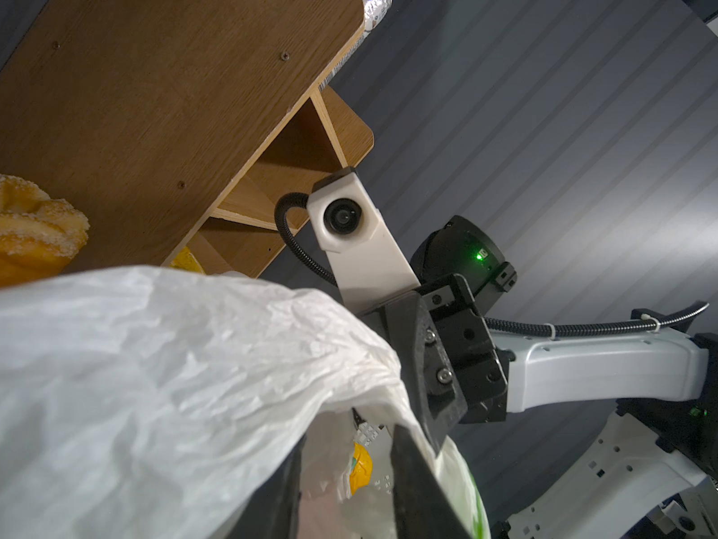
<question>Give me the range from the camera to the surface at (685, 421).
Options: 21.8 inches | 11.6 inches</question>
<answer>11.6 inches</answer>
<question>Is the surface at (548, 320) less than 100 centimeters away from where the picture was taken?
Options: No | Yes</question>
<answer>Yes</answer>
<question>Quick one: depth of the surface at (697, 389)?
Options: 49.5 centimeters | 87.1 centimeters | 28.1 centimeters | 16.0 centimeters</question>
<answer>28.1 centimeters</answer>
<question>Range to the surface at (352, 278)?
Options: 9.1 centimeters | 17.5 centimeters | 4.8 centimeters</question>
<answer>17.5 centimeters</answer>
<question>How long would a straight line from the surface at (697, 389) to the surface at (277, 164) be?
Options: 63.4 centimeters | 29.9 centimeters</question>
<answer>63.4 centimeters</answer>
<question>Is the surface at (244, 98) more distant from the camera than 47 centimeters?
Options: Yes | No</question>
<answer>No</answer>
